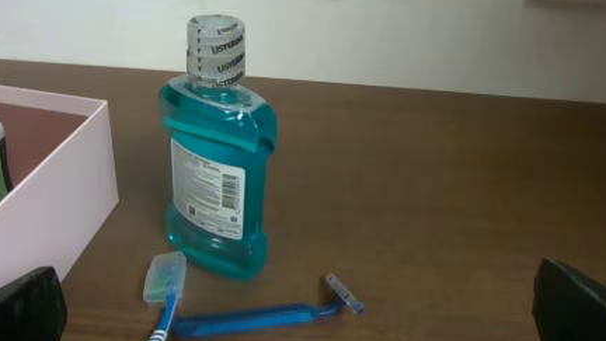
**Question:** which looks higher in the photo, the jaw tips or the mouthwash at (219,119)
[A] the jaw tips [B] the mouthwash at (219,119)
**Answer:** [B] the mouthwash at (219,119)

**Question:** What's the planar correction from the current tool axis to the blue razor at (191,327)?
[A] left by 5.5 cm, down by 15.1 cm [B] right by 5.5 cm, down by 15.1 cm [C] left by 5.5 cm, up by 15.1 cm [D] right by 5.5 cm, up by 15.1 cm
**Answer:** [A] left by 5.5 cm, down by 15.1 cm

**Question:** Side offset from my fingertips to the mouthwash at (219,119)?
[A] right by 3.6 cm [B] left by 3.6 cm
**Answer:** [B] left by 3.6 cm

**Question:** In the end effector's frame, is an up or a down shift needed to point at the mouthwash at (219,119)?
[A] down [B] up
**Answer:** [A] down

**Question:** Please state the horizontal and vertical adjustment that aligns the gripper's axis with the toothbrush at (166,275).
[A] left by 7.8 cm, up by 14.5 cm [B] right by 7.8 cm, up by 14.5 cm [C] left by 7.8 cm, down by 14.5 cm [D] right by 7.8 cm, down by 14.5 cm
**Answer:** [C] left by 7.8 cm, down by 14.5 cm

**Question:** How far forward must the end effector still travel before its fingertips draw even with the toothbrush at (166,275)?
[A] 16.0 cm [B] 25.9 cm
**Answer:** [A] 16.0 cm

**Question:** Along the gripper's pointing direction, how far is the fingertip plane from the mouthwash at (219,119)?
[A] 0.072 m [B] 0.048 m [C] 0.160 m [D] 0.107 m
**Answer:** [C] 0.160 m

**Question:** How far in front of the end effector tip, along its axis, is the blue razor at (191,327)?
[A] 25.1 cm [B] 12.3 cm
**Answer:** [B] 12.3 cm

